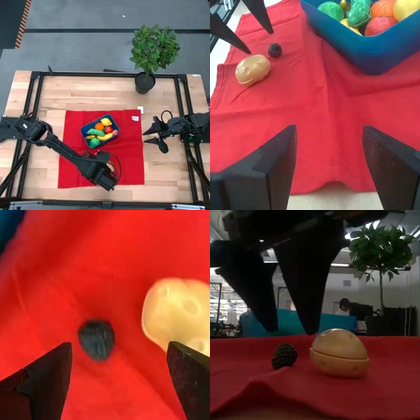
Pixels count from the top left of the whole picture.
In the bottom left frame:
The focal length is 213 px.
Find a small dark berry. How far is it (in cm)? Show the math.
Position in the image: (97, 338)
Endpoints: (88, 320), (107, 357)
Apparent size = sqrt((107 - 88)^2 + (357 - 320)^2) = 42 px
True size: about 2.8 cm
Depth = focal length * true size / apparent size = 213 * 2.8 / 42 = 14.2 cm
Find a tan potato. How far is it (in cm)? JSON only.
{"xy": [191, 318], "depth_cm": 11.5}
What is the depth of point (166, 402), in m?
0.144
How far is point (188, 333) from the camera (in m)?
0.115
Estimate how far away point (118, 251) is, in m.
0.145
